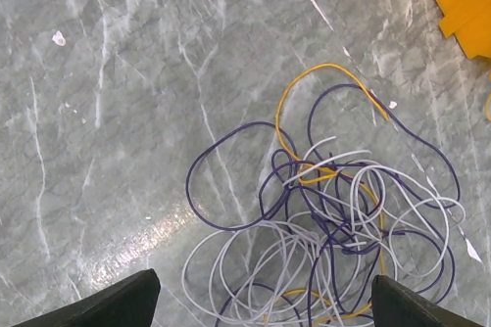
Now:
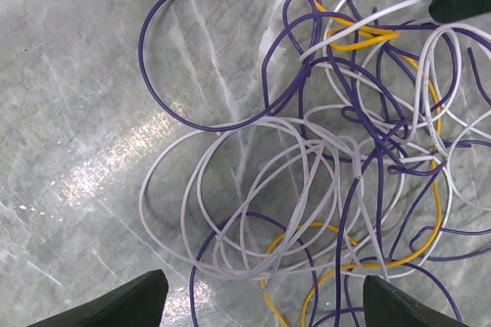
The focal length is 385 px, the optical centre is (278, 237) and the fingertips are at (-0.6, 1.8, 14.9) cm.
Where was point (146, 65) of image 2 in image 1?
[189, 192]
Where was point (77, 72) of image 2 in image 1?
[147, 198]
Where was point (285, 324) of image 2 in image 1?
out of view
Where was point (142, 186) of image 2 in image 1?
[184, 267]
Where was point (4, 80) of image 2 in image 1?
[104, 205]
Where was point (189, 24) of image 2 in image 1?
[216, 167]
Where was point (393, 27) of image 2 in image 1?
[340, 165]
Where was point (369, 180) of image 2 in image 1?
[338, 258]
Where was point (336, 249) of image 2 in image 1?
[315, 307]
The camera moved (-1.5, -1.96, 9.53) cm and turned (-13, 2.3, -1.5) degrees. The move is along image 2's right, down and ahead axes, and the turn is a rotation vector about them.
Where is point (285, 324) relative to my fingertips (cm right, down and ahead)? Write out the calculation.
Match in image 1: out of view, so can't triangulate
Depth by eye ≈ 22.0 cm
Right of the camera = (x - centre x) * depth / focal length = (285 - 278) * 22.0 / 385 = 0.4 cm
Down from the camera = (y - centre y) * depth / focal length = (324 - 237) * 22.0 / 385 = 5.0 cm
From the fingertips = (right, down, depth) - fingertips = (0.4, 5.0, 22.0) - (-0.6, 1.8, 14.9) = (1.0, 3.2, 7.1) cm
Between the fingers? no
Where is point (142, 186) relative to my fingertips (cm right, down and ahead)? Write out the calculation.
Match in image 1: (184, 267)
Lens distortion: small
With the camera's turn undone = (184, 267) rotated by (13, -2.3, 1.5) degrees = (167, 176)
Parallax in x = 167 - 142 = 25 px
Pixels from centre = 167 - 278 = -111 px
Depth = (focal length * move right - pixels from centre * move ahead) / parallax = (385 * (-1.5) - (-111) * 9.53) / 25 = (-577.5 - (-1057.83)) / 25 = 480.33 / 25 = 19.2 cm
Right of the camera = (x - centre x) * depth / focal length = (142 - 278) * 19.2 / 385 = -6.8 cm
Down from the camera = (y - centre y) * depth / focal length = (186 - 237) * 19.2 / 385 = -2.5 cm
From the fingertips = (right, down, depth) - fingertips = (-6.8, -2.5, 19.2) - (-0.6, 1.8, 14.9) = (-6.2, -4.3, 4.3) cm
Between the fingers? no
